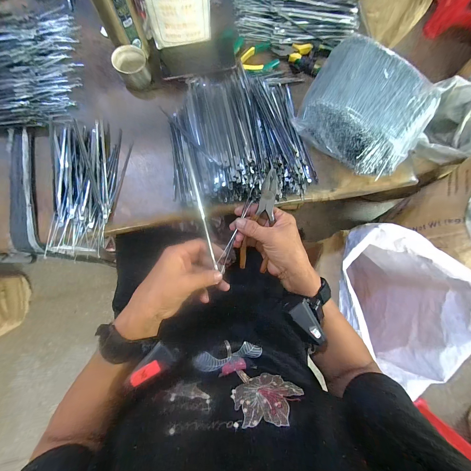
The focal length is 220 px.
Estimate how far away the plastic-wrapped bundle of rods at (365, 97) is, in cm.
40.6
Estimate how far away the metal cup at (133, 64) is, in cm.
43.1
